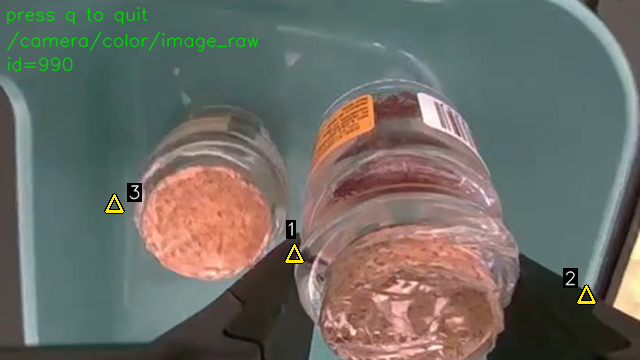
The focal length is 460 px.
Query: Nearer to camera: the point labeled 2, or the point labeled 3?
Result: The point labeled 2.
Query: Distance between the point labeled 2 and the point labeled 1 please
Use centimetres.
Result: Approximately 5.3cm.
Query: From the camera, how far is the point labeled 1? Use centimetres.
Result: Approximately 9.2cm.
